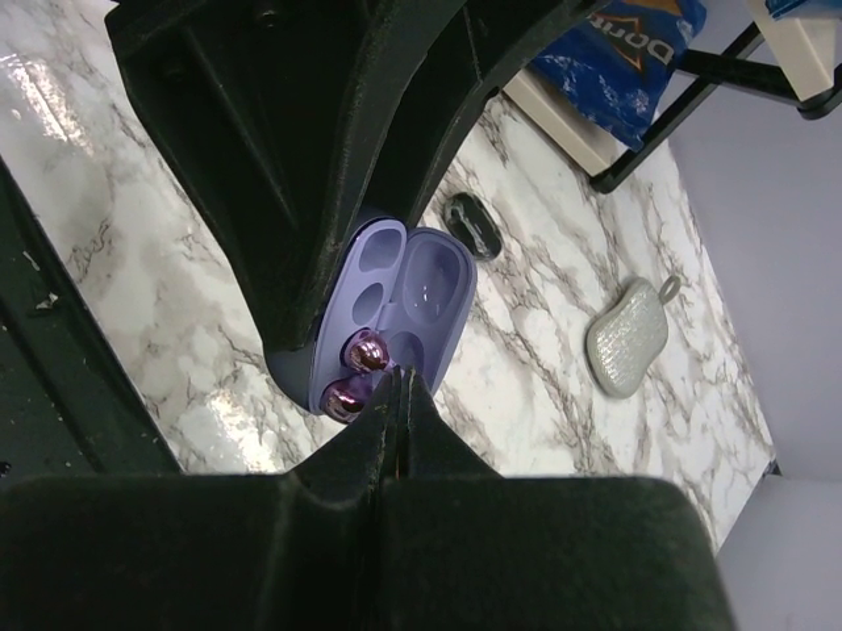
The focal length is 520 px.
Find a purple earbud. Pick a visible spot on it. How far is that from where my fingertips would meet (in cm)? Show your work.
Where the fingertips would meet: at (403, 386), depth ≈ 14.9 cm
Purple earbud: at (346, 397), depth ≈ 14.9 cm
Ahead = object depth − fingertip depth = 14.9 − 14.9 = 0.0 cm
Right of the fingertips ≈ -1.6 cm
Down from the fingertips ≈ 0.3 cm
Straight-line distance = √(ahead² + right² + down²) = √(0.0² + (-1.6)² + 0.3²) = 1.6 cm
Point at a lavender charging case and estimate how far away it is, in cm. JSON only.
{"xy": [404, 285], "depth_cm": 15.5}
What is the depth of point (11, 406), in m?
0.272
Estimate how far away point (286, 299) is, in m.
0.133
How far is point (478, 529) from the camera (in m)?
0.032
